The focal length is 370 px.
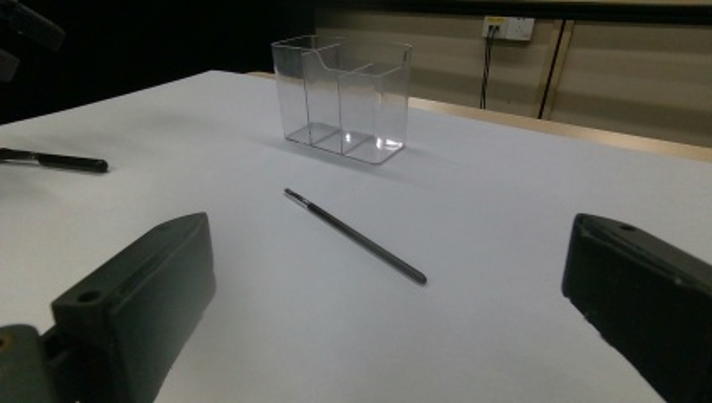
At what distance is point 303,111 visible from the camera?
1.211 feet

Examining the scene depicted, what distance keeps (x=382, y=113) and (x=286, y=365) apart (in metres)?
0.223

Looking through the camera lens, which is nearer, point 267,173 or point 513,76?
point 267,173

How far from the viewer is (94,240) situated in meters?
0.262

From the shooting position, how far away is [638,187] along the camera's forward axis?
0.303 metres

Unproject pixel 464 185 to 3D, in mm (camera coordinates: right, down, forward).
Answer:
(94, -13, 314)

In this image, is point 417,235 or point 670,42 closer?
point 417,235

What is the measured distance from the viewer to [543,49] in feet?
4.241

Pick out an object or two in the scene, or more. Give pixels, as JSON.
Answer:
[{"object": "clear box", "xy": [343, 94]}]

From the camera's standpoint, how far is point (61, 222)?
0.928 ft

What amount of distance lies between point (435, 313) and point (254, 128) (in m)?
0.324

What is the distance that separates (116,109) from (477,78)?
51.19 inches

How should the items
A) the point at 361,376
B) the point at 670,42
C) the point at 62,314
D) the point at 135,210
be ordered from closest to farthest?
the point at 62,314, the point at 361,376, the point at 135,210, the point at 670,42

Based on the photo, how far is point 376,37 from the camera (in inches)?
62.12

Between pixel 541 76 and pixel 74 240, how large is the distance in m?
1.479

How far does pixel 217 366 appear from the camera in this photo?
17.8 centimetres

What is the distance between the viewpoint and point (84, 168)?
350 mm

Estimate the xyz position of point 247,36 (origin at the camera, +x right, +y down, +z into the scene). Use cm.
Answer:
(-33.9, -51.8, 114.5)
